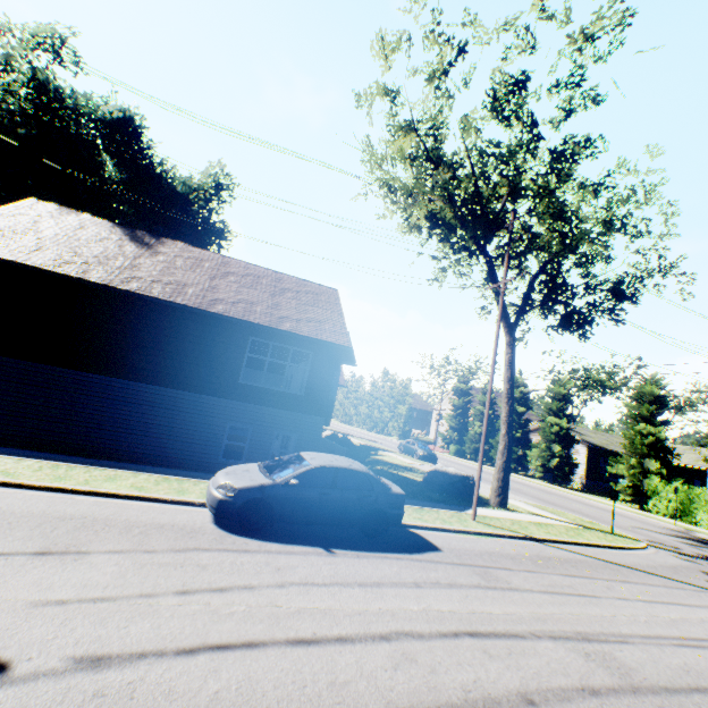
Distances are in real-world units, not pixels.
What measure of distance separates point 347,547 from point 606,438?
1749 inches

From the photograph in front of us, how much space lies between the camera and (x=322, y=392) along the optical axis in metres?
16.9

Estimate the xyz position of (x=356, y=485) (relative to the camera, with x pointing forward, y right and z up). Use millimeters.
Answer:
(9096, 69, -3281)

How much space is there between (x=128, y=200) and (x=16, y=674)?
126 feet

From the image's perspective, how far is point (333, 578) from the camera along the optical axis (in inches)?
254

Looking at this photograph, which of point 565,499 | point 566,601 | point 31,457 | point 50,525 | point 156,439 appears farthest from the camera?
point 565,499

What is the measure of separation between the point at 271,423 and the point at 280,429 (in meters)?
0.47

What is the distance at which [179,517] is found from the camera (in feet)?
26.0

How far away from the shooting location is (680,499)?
80.1 feet

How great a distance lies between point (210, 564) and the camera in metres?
6.07

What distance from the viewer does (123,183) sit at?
33489 mm

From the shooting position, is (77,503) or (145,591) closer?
(145,591)

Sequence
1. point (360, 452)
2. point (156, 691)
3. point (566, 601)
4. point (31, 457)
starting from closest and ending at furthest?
1. point (156, 691)
2. point (566, 601)
3. point (31, 457)
4. point (360, 452)

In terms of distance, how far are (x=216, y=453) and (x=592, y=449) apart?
37.9 meters

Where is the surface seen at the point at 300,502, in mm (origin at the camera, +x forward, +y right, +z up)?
(8369, -1241, -3407)

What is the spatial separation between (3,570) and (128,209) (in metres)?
38.5

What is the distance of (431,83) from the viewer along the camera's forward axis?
16.6 meters

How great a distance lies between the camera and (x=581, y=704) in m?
4.39

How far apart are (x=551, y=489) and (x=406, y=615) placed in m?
29.9

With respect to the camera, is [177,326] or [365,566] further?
[177,326]

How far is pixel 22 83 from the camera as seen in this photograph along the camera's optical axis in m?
31.5

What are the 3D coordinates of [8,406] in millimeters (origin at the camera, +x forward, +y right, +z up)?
(13105, -12395, -1894)

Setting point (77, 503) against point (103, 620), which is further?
point (77, 503)
